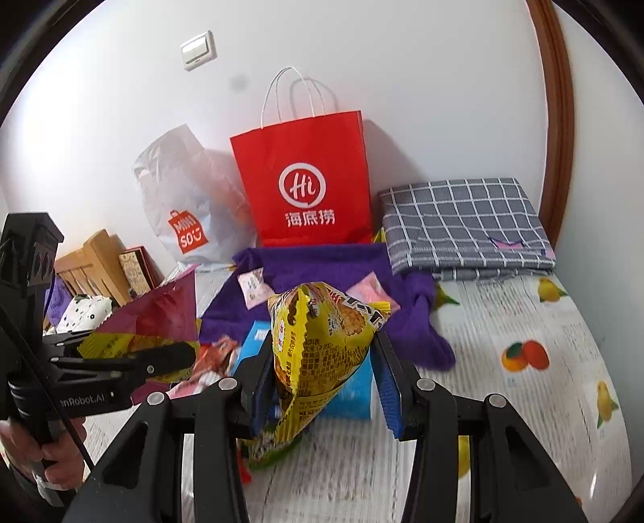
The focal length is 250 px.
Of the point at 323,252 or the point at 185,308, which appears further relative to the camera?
the point at 323,252

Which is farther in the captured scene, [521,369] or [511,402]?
[521,369]

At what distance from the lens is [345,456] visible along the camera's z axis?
0.20m

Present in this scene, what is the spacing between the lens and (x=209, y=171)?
0.43 m

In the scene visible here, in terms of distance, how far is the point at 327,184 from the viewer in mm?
409

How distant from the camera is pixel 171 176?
37.6 centimetres

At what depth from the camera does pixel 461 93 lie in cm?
35.0

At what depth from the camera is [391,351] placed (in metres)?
0.10

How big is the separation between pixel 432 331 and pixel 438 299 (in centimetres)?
8.8

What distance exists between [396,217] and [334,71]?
32.3 centimetres

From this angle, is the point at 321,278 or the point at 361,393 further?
the point at 321,278

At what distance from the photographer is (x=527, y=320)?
0.28 metres

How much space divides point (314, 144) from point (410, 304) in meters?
0.29

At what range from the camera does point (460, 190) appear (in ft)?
1.49

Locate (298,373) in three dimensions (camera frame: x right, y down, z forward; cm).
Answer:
(-1.0, 3.5, 8.1)

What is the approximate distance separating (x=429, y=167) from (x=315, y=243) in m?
0.30

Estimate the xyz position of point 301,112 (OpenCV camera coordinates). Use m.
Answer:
(-0.053, -0.334, 0.434)

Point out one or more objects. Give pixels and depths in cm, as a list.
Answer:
- yellow foil snack bag (318, 342): 8.2 cm
- purple towel (322, 274): 45.6 cm
- white bag (190, 209): 43.0 cm
- stiff red paper bag (310, 188): 41.8 cm
- bed (523, 322): 28.5 cm
